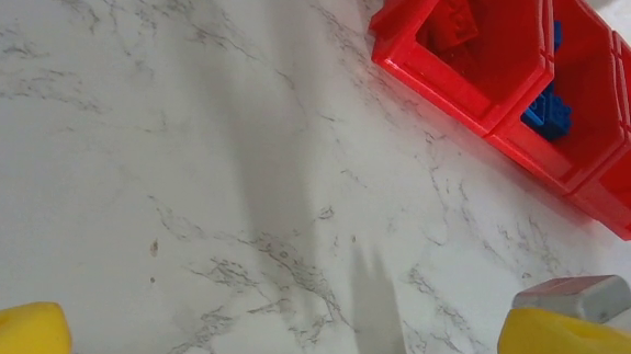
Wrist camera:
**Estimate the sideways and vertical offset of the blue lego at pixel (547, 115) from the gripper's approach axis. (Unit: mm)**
Right: 246 mm; down: 61 mm.

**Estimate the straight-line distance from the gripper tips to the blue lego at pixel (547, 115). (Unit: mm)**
About 409 mm.

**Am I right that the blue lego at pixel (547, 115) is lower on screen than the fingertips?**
No.

